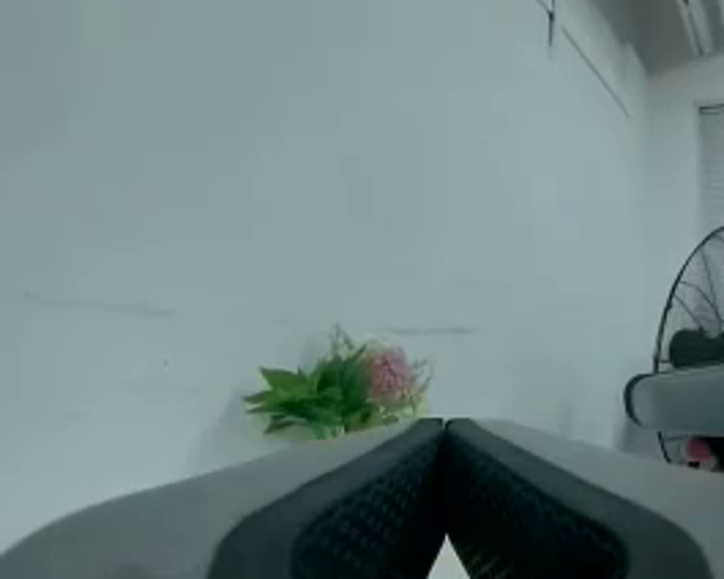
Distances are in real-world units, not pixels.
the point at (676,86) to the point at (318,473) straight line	279.0 centimeters
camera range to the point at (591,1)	137.1 centimeters
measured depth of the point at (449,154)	85.9 centimeters
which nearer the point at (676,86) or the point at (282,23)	the point at (282,23)
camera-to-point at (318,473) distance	8.5 centimeters
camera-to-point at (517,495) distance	7.8 centimeters
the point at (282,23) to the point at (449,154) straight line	44.9 centimeters
